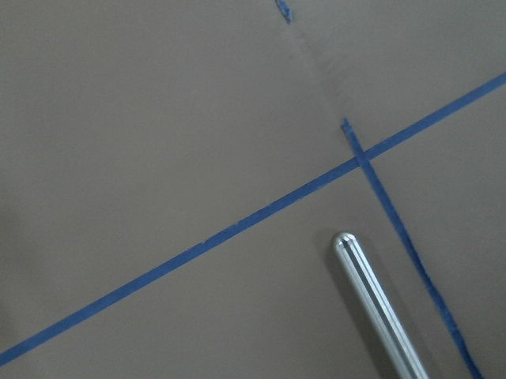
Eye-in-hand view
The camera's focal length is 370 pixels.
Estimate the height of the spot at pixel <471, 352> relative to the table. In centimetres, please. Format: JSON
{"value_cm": 0.0}
